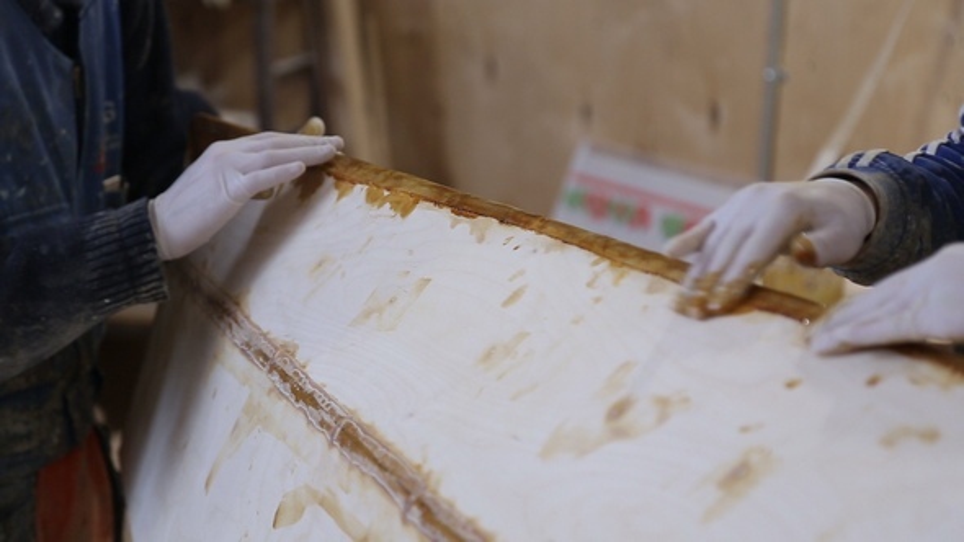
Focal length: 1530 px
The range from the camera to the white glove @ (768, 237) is 48.0 in.
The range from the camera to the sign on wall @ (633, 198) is 103.5 in.
